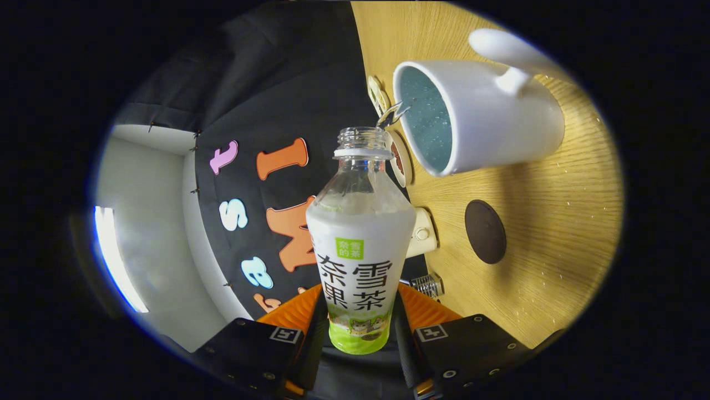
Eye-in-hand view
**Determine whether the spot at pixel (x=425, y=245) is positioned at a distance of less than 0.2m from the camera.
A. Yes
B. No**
B.

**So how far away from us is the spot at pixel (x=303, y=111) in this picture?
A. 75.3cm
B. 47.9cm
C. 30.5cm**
A.

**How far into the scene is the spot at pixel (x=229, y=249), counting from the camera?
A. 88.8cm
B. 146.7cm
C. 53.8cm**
A.

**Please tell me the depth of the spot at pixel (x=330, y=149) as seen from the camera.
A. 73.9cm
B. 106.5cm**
A.

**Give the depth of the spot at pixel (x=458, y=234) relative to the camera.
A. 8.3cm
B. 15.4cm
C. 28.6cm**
C.

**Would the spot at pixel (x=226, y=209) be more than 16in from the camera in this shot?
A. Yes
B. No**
A.

